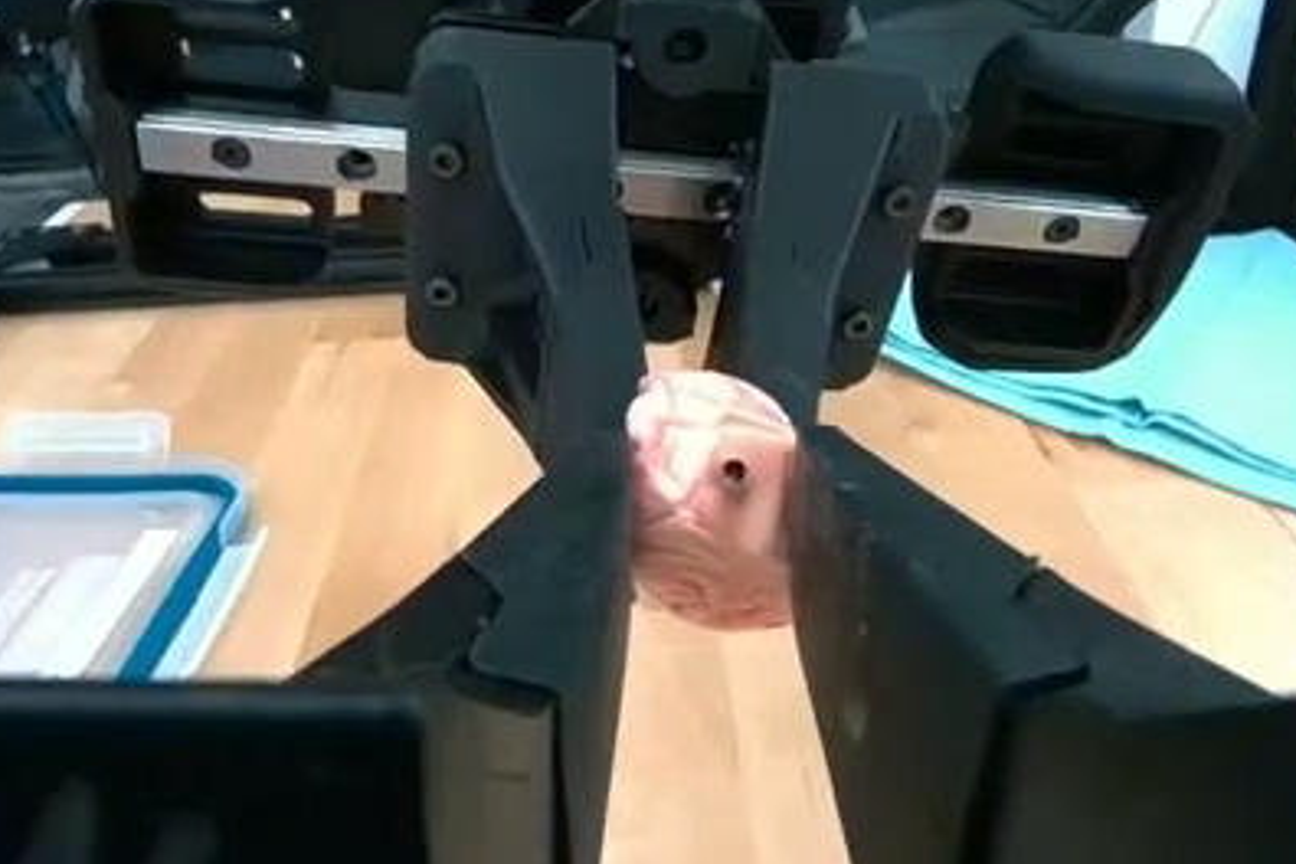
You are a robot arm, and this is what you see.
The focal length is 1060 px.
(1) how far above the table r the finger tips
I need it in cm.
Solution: 19.7 cm.
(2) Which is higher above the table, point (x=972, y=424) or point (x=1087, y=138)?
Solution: Point (x=1087, y=138).
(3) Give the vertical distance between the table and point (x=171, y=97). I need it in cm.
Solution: 21.7 cm.
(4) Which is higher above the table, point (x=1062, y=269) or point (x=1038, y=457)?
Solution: Point (x=1062, y=269).
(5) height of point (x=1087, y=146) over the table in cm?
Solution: 19.9 cm.
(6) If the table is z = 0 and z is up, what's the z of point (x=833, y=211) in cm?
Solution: 20.5 cm.
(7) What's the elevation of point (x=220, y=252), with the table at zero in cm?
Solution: 18.8 cm.
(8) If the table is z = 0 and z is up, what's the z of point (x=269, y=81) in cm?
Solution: 21.7 cm.
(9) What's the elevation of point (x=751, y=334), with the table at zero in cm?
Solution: 19.6 cm.
